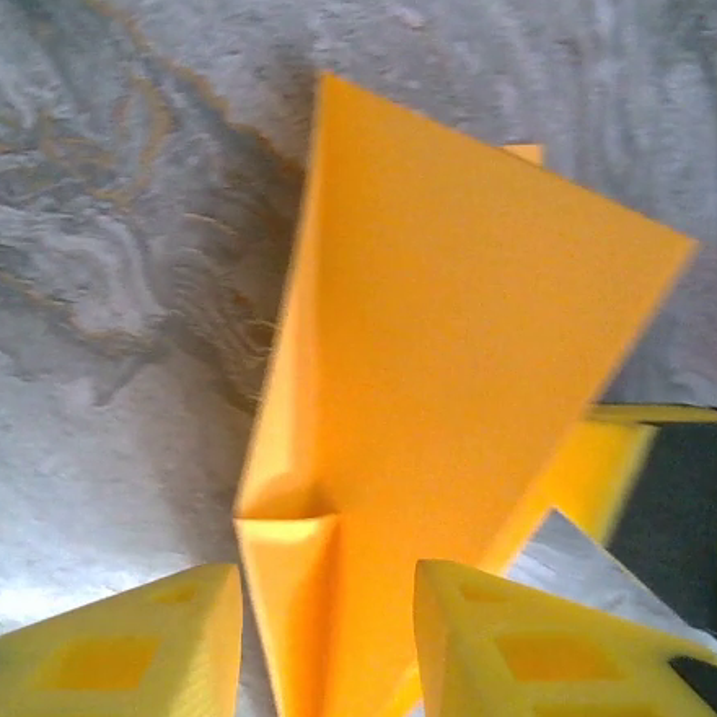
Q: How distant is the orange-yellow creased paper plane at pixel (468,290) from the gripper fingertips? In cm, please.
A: 7.0
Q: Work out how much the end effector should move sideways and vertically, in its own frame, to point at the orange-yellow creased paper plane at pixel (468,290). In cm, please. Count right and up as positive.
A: 3.0, 2.7
